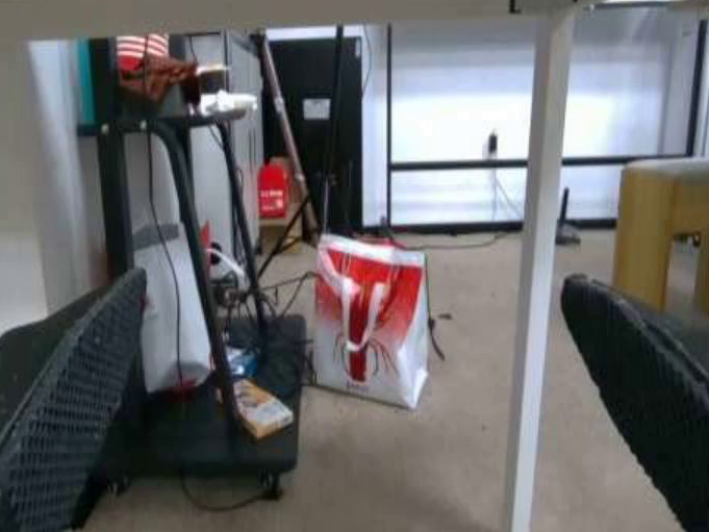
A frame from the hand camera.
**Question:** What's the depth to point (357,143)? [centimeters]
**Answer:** 283.0cm

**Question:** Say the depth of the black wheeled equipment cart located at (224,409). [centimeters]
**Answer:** 104.2cm

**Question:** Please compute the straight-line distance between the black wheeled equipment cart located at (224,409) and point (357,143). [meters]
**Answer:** 1.955m

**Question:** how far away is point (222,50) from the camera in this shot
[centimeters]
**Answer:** 178.1cm

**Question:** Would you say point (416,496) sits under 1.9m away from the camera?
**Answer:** yes

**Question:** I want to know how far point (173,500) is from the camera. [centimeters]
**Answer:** 100.8cm

